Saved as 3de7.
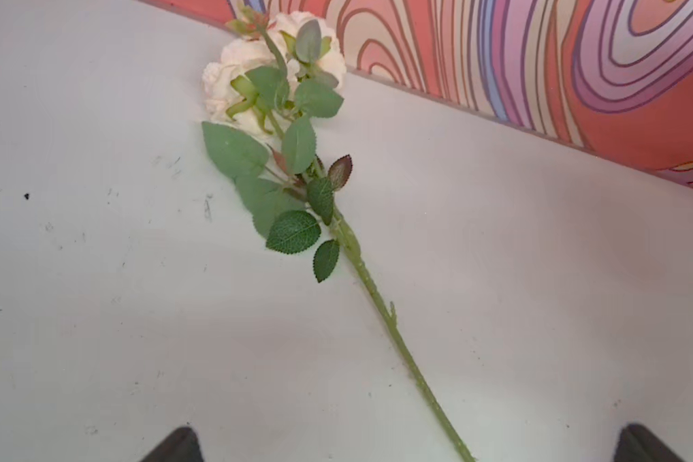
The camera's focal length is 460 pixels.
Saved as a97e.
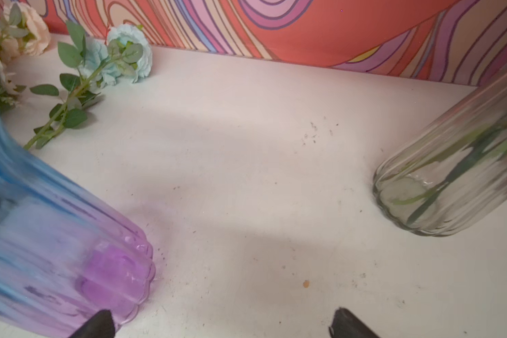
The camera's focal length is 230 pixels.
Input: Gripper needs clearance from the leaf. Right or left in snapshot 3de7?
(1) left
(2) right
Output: (2)
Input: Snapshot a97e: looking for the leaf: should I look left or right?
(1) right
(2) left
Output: (2)
